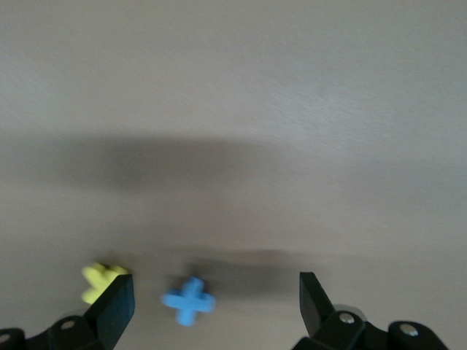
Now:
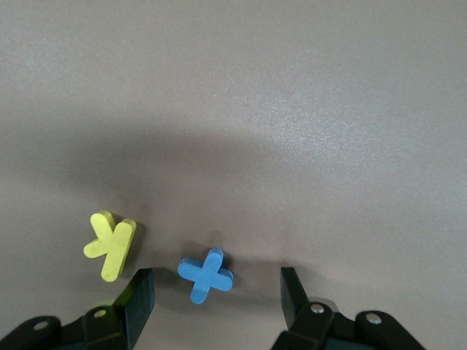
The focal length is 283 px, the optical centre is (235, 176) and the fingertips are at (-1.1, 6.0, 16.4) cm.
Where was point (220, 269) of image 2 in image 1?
[202, 295]
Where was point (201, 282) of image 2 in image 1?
[186, 308]
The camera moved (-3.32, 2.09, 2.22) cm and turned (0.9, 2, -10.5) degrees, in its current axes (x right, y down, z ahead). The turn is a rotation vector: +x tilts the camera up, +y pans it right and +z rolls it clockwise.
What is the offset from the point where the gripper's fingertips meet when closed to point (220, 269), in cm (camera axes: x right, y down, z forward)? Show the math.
Match in image 1: (202, 295)
Lens distortion: small
Without the rotation = (202, 295) rotated by (-0.9, -2, 10.5) degrees = (170, 292)
Parallax in x = 170 − 220 = -50 px
Pixels from centre = 170 − 235 = -65 px
Depth = (focal length × move right − pixels from centre × move ahead) ÷ parallax = (283 × (-3.32) − (-65) × 2.22) ÷ (-50) = (-939.56 − (-144.3)) ÷ (-50) = -795.26 ÷ (-50) = 15.9 cm
Right of the camera = (x − centre x) × depth ÷ focal length = (220 − 235) × 15.9 ÷ 283 = -0.8 cm
Down from the camera = (y − centre y) × depth ÷ focal length = (269 − 176) × 15.9 ÷ 283 = 5.2 cm
From the fingertips = (right, down, depth) − fingertips = (-0.8, 5.2, 15.9) − (-1.1, 6.0, 16.4) = (0.3, -0.8, -0.5) cm
Would the fingertips close on that exact spot? yes
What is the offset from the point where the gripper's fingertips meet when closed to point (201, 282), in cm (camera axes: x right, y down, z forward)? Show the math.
Match in image 1: (186, 308)
Lens distortion: small
Without the rotation = (186, 308) rotated by (-0.9, -2, 10.5) degrees = (151, 302)
Parallax in x = 151 − 201 = -50 px
Pixels from centre = 151 − 235 = -84 px
Depth = (focal length × move right − pixels from centre × move ahead) ÷ parallax = (283 × (-3.32) − (-84) × 2.22) ÷ (-50) = (-939.56 − (-186.48)) ÷ (-50) = -753.08 ÷ (-50) = 15.1 cm
Right of the camera = (x − centre x) × depth ÷ focal length = (201 − 235) × 15.1 ÷ 283 = -1.8 cm
Down from the camera = (y − centre y) × depth ÷ focal length = (282 − 176) × 15.1 ÷ 283 = 5.7 cm
From the fingertips = (right, down, depth) − fingertips = (-1.8, 5.7, 15.1) − (-1.1, 6.0, 16.4) = (-0.7, -0.3, -1.3) cm
Would the fingertips close on that exact spot? yes
